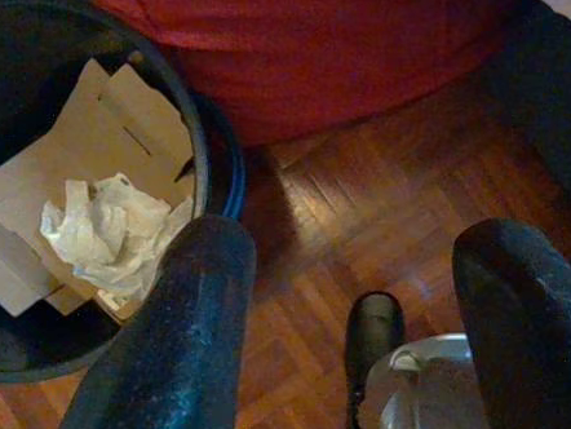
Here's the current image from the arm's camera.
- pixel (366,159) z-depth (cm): 64.9
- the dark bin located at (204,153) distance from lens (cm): 39.0
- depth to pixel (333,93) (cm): 54.6
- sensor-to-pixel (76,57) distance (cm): 48.9
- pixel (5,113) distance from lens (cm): 52.9
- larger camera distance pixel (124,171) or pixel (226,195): pixel (124,171)
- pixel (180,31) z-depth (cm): 38.8
